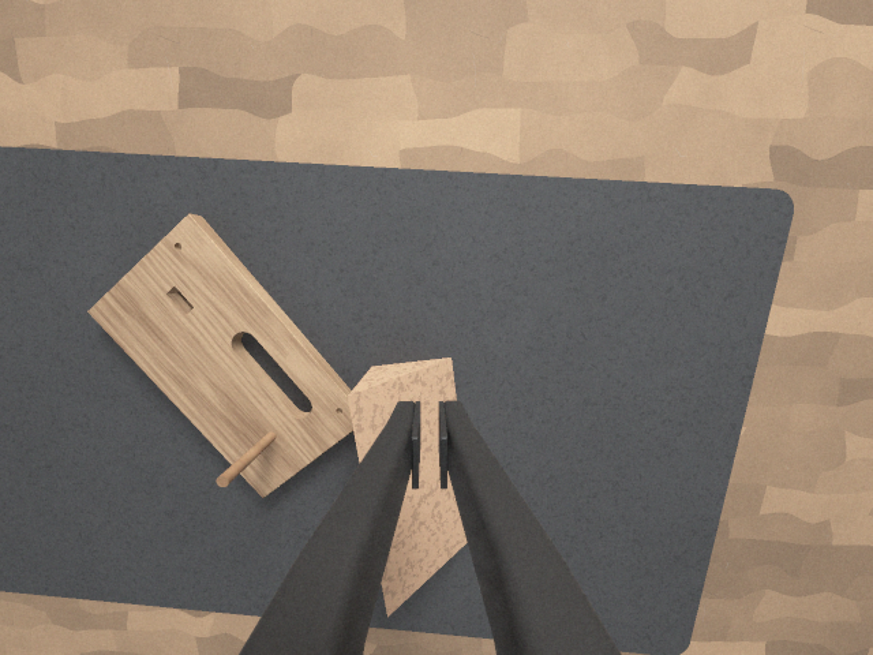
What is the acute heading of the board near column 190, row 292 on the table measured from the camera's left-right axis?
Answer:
About 52 deg
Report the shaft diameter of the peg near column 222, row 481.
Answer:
About 0.7 cm
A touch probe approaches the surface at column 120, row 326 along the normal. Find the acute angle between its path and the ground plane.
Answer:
About 90 deg
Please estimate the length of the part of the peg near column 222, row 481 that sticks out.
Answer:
About 4.9 cm
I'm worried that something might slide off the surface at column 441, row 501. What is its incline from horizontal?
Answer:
About 45 deg
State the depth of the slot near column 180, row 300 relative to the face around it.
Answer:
About 0.9 cm
